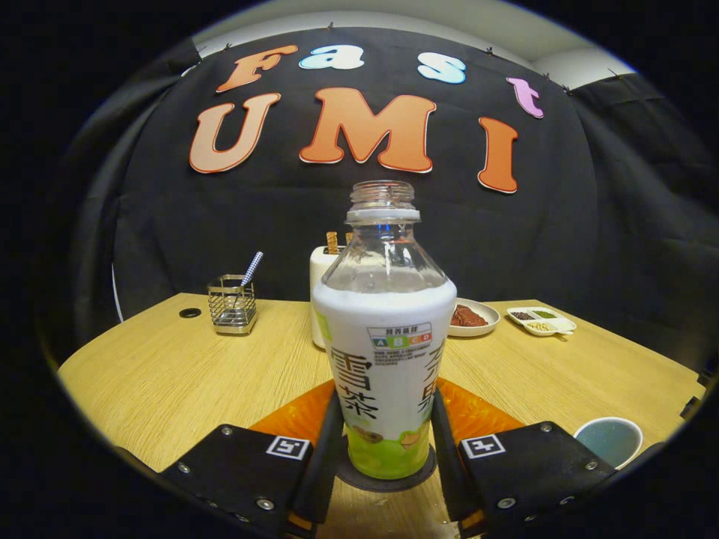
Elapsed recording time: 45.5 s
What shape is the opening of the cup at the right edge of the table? The cup's opening is round.
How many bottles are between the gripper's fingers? There is one bottle between the gripper's fingers.
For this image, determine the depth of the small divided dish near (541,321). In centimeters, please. 44
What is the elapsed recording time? 45.5 s
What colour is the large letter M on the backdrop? Orange
